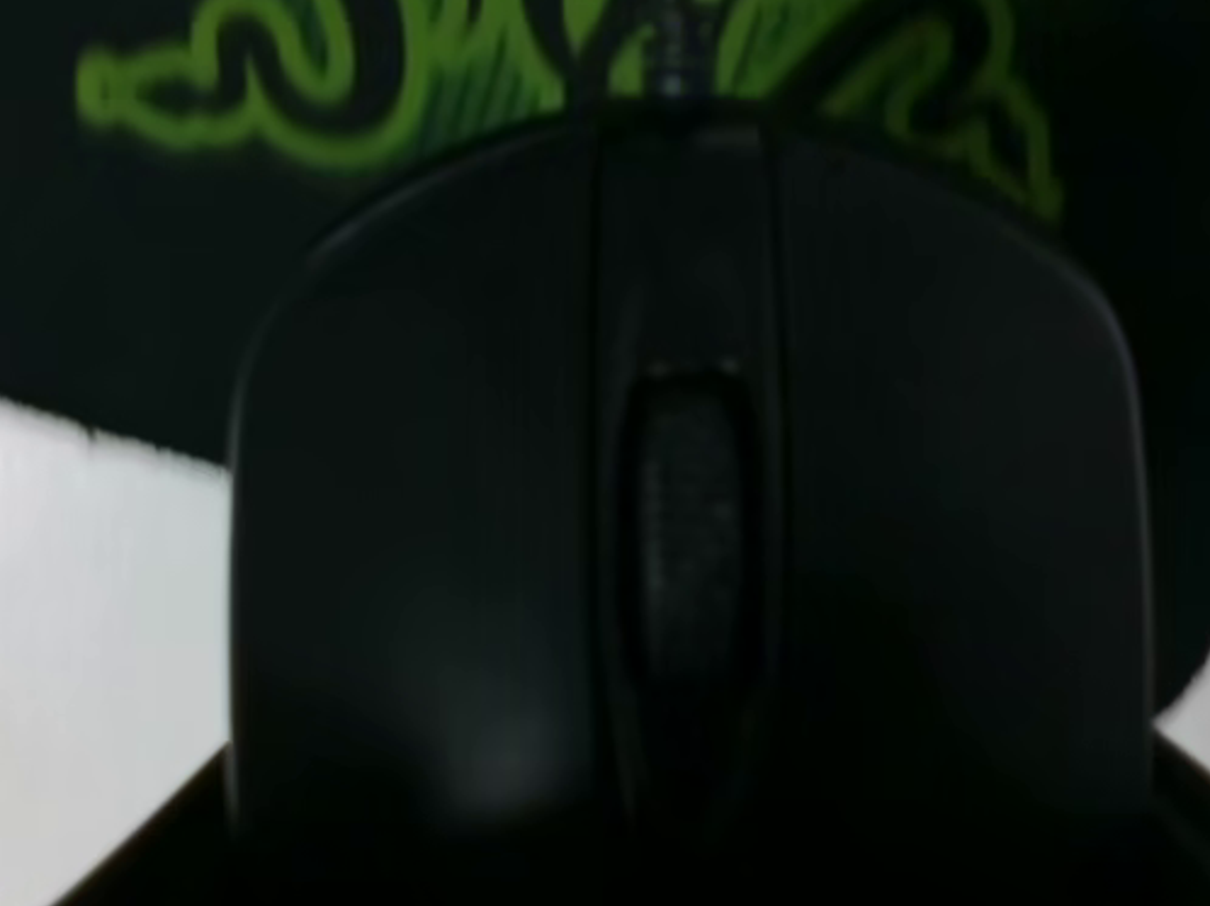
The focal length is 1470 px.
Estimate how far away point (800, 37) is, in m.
0.23
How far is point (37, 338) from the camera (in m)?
0.23
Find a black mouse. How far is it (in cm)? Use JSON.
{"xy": [691, 533], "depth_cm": 8.1}
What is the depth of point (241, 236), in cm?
23.2
